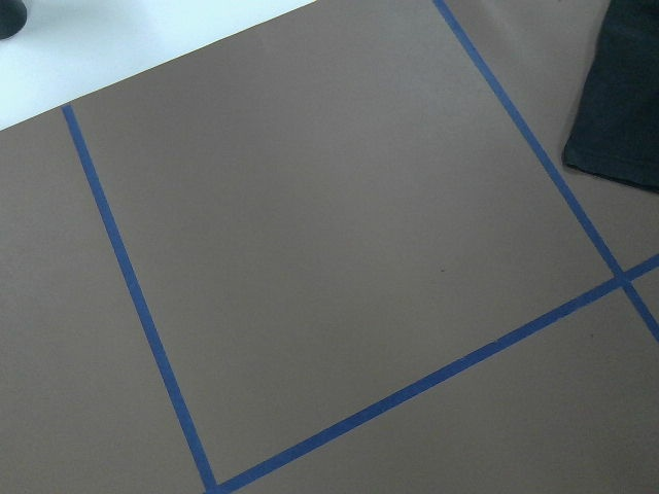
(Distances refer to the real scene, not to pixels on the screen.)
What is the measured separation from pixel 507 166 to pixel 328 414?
0.29 m

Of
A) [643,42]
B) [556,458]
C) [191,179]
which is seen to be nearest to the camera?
[556,458]

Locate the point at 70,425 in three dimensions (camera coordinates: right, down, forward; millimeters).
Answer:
(-219, 148, 403)

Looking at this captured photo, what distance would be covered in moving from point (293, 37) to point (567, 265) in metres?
0.36

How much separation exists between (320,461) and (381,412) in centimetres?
6.4

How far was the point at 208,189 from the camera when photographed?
0.46 meters

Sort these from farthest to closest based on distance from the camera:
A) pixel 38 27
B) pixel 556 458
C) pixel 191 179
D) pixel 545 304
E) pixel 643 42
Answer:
1. pixel 38 27
2. pixel 643 42
3. pixel 191 179
4. pixel 545 304
5. pixel 556 458

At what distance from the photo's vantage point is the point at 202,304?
431 millimetres

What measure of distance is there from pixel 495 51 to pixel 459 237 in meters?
0.21

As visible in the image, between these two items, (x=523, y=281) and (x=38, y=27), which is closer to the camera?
(x=523, y=281)

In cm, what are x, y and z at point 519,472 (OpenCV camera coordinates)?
(15.6, 18.4, 39.4)

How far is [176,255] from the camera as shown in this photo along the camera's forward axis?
17.41 inches

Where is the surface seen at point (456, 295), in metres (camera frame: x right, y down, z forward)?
(0.114, 0.042, 0.433)

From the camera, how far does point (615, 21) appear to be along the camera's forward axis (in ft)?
1.67

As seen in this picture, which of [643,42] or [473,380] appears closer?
[473,380]

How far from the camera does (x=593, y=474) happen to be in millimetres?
393

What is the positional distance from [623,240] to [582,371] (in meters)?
0.13

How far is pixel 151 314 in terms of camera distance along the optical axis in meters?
0.43

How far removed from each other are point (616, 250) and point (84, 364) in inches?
19.29

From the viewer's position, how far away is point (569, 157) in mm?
466

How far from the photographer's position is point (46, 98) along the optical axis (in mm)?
587

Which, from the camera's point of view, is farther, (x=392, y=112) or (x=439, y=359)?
(x=392, y=112)

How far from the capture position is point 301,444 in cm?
40.0
